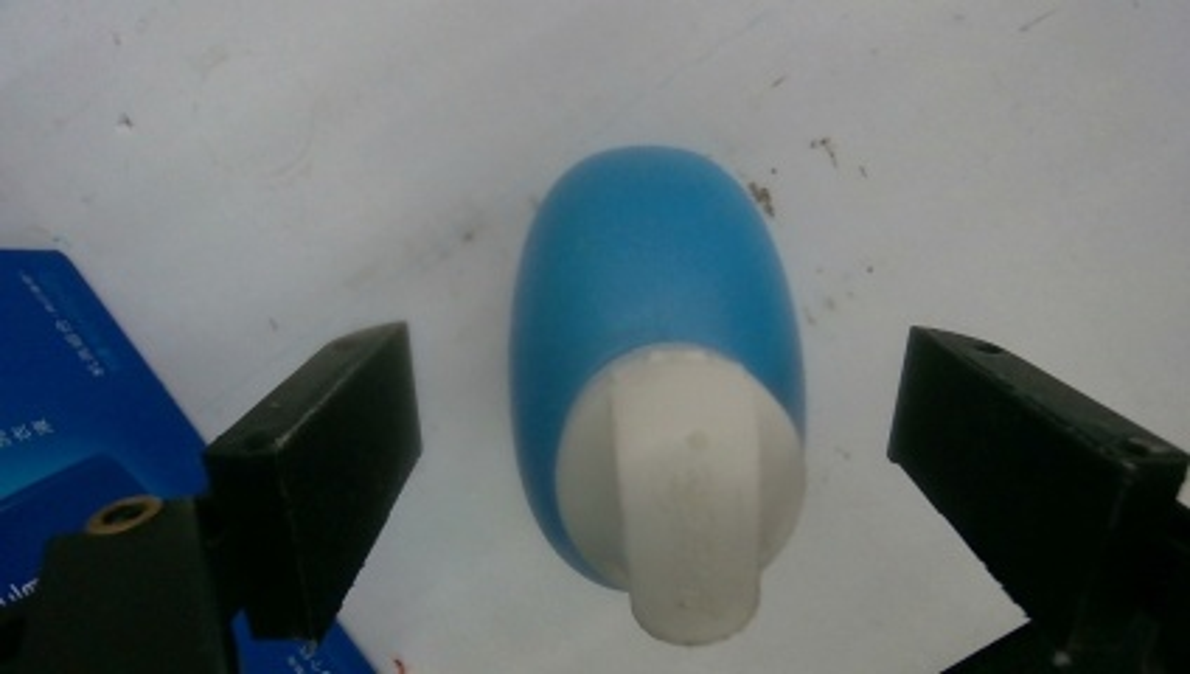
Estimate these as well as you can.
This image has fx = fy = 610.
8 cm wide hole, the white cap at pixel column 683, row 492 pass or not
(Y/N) Y
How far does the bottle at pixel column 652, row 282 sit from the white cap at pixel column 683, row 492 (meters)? Looks like 0.037 m.
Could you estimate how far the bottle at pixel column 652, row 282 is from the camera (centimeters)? That's 9.6 cm.
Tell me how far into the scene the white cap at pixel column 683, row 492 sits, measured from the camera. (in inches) I'd estimate 2.8 in.
